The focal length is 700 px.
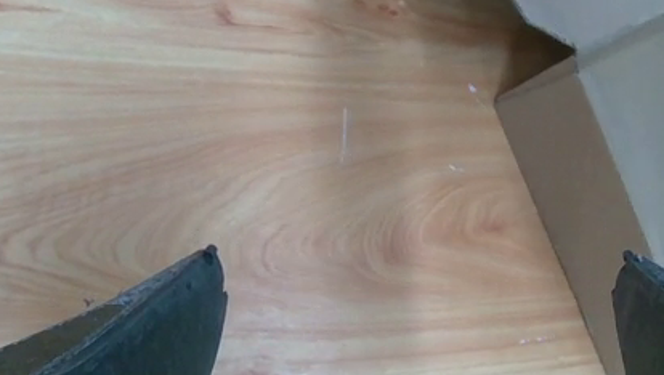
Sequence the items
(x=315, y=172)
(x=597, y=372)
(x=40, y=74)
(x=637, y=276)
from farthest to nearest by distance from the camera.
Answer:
1. (x=597, y=372)
2. (x=315, y=172)
3. (x=40, y=74)
4. (x=637, y=276)

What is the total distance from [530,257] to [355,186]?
95 mm

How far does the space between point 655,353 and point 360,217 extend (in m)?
0.178

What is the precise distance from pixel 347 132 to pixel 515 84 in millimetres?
95

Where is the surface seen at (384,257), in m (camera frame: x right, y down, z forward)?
(0.023, 0.029, 0.290)

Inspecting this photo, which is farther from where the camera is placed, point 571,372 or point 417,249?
point 571,372

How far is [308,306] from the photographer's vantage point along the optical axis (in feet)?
0.899

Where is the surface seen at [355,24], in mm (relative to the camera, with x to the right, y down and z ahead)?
(11, -70, 298)

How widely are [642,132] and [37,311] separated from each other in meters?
0.298

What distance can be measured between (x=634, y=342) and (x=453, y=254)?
0.575 feet

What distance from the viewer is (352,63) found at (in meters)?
0.295

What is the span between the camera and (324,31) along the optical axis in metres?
0.292

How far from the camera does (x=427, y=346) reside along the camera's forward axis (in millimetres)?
292

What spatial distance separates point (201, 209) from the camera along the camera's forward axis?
0.263m

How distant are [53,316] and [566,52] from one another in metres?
0.260

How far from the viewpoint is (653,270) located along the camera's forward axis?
0.408 feet

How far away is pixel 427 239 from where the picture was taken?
29.9 cm

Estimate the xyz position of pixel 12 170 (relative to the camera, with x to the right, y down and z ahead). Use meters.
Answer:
(-0.103, -0.006, 0.241)

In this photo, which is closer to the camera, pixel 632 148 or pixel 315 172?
pixel 315 172

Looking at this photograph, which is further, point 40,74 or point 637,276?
point 40,74

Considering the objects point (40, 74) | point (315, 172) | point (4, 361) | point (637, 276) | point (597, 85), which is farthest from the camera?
point (597, 85)

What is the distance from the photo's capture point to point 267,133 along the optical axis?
27.7cm

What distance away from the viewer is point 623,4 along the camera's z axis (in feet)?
0.939
